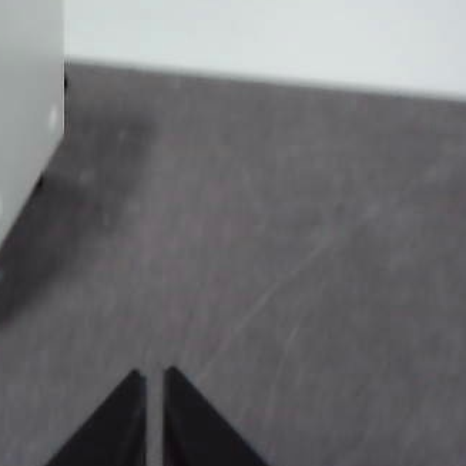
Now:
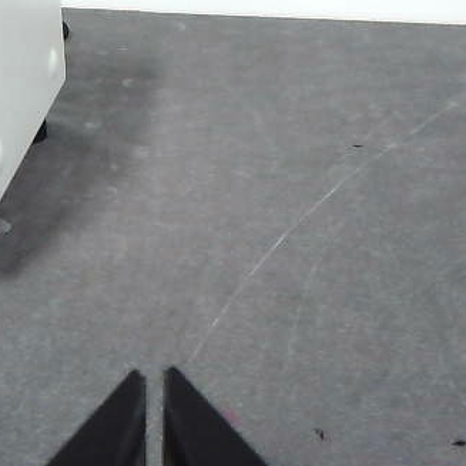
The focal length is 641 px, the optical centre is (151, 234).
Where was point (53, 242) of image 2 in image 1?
[45, 293]
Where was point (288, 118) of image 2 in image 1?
[275, 180]
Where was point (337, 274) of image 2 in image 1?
[316, 335]
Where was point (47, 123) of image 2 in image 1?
[44, 175]
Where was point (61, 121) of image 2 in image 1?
[57, 173]
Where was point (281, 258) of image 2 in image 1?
[264, 317]
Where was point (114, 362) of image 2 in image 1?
hidden
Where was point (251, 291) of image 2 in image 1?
[234, 349]
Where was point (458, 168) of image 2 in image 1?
[434, 236]
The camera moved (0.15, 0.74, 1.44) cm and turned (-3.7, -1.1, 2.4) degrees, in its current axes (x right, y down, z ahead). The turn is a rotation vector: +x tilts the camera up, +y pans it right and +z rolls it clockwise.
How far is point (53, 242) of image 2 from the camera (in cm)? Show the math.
Match in image 1: (45, 293)
Lens distortion: small
With the camera's turn undone = (45, 293) rotated by (3.7, 1.1, -2.4) degrees = (60, 255)
Shift in y = 255 - 242 = 13 px
Pixels from centre = 255 - 234 = 21 px
Depth = (focal length × move down - pixels from centre × move ahead) / shift = (641 × 0.74 - 21 × 1.44) / 13 = (474.34 - 30.24) / 13 = 444.1 / 13 = 34.2 cm
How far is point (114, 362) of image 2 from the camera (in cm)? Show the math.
Match in image 1: hidden, so can't triangulate
Depth ≈ 27.2 cm
